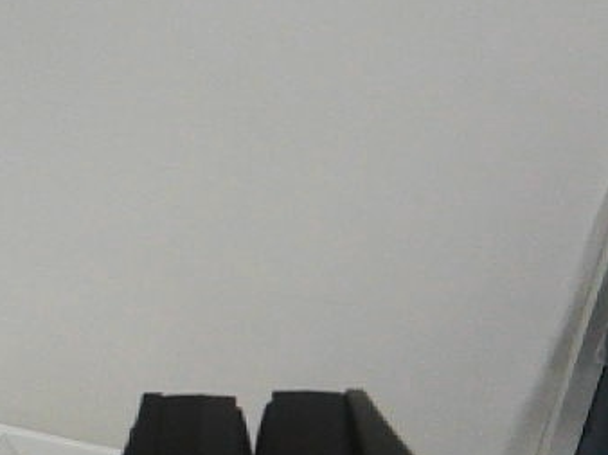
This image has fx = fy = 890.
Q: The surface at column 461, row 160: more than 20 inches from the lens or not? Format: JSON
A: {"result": true}
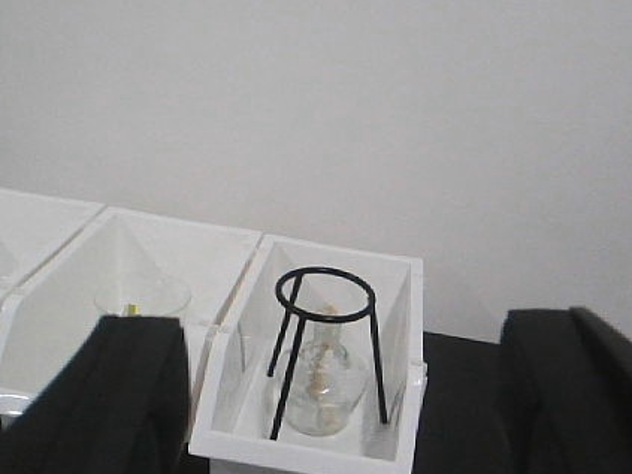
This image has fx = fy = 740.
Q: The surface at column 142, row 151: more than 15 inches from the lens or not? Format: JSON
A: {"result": true}
